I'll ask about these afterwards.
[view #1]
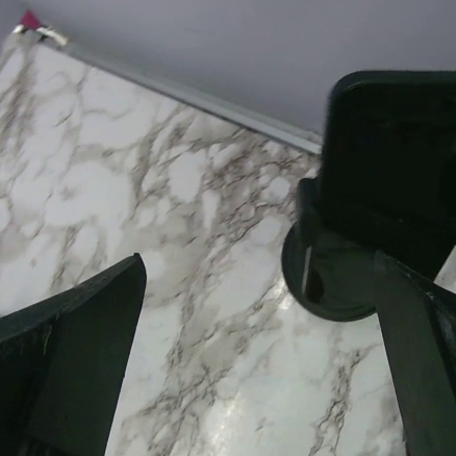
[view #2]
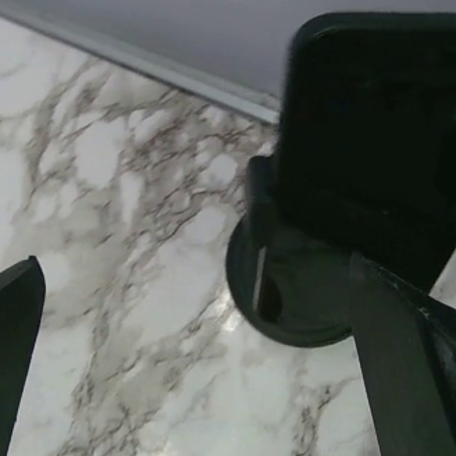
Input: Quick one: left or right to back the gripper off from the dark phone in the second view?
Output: left
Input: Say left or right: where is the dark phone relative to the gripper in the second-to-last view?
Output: right
